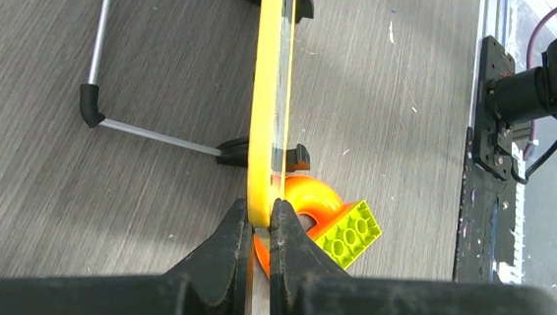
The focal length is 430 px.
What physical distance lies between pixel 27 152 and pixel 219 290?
217 millimetres

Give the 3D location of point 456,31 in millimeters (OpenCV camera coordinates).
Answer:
(231, -165, 559)

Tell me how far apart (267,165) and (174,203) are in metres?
0.190

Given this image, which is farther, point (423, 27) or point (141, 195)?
point (423, 27)

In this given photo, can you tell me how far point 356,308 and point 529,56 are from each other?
2.194ft

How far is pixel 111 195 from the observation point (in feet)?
0.857

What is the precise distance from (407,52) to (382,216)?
198mm

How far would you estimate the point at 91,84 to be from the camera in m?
0.261

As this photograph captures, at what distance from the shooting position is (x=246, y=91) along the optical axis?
339mm

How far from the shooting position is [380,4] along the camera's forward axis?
47.1 cm

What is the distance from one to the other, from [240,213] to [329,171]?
256 mm

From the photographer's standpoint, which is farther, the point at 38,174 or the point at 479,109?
the point at 479,109

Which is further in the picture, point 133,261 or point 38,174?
point 133,261

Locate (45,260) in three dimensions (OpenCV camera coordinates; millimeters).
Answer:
(-130, 58, 233)

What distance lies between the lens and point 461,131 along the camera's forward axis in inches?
20.31

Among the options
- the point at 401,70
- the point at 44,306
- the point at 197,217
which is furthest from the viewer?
the point at 401,70

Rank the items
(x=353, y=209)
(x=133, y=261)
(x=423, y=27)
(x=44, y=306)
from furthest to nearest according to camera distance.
(x=423, y=27) > (x=353, y=209) > (x=133, y=261) > (x=44, y=306)

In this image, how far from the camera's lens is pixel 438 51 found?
52.3 centimetres

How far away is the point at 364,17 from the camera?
450mm

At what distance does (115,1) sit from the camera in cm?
28.9

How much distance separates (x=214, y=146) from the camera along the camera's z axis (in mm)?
312

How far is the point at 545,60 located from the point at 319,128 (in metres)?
0.311

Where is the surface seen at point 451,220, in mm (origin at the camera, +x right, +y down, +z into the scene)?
(187, 69, 466)
